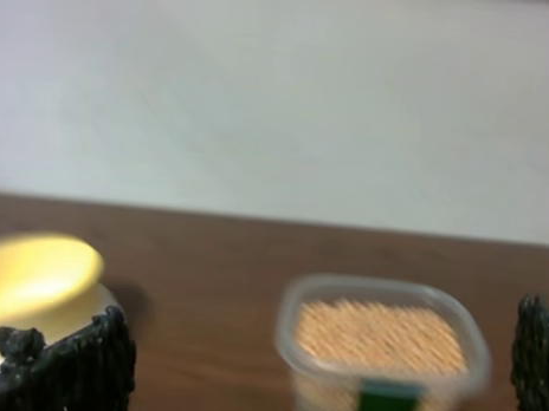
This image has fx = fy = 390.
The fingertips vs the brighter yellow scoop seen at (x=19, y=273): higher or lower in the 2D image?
The fingertips are lower in the 2D image.
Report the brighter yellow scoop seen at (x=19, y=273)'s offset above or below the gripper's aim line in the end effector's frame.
Move the gripper 0.125 m down.
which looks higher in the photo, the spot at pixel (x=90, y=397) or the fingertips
The fingertips are higher in the photo.
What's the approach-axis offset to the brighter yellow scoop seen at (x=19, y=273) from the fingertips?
That'd be 0.217 m.
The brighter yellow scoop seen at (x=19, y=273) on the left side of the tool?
Yes
